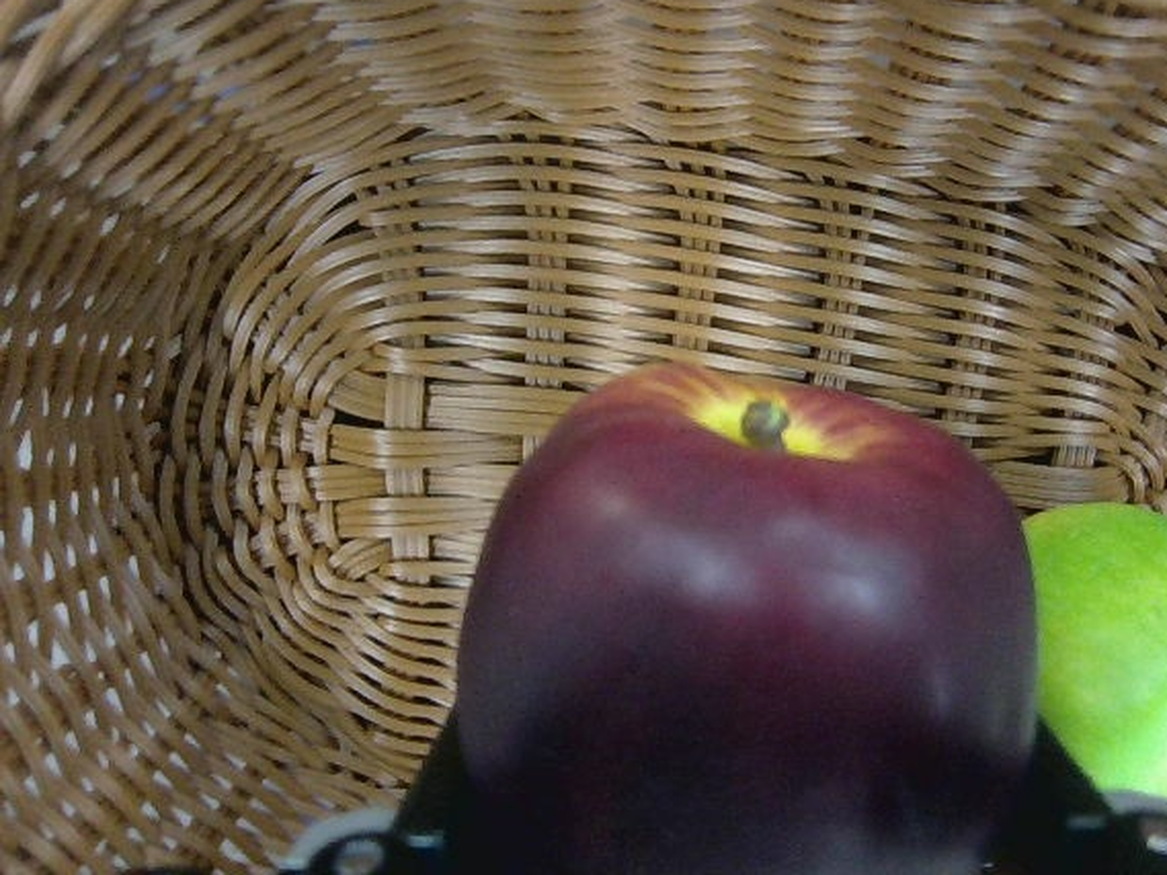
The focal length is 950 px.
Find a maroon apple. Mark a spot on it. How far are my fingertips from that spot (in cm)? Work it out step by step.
Where the fingertips would meet: at (732, 732), depth ~ 16.0 cm
Maroon apple: at (749, 650), depth ~ 11.5 cm
Ahead = object depth - fingertip depth = 11.5 - 16.0 = -4.5 cm
Right of the fingertips ~ -0.1 cm
Down from the fingertips ~ -2.7 cm
Straight-line distance = sqrt(ahead**2 + right**2 + down**2) = sqrt((-4.5)**2 + (-0.1)**2 + (-2.7)**2) = 5.2 cm
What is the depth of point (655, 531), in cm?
11.9
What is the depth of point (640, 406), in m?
0.140
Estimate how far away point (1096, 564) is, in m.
0.194
